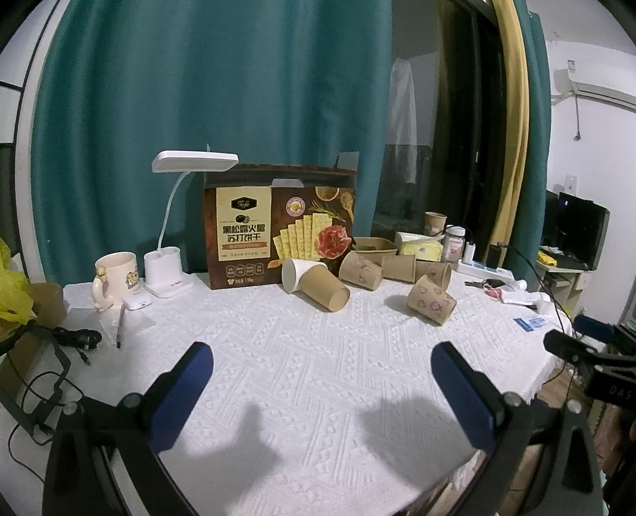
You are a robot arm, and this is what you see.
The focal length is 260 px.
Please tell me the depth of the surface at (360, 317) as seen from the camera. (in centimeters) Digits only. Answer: 46.9
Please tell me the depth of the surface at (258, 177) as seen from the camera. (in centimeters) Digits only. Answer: 48.5
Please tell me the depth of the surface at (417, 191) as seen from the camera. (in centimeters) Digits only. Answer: 142.4
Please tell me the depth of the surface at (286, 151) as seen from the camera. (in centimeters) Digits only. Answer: 62.2
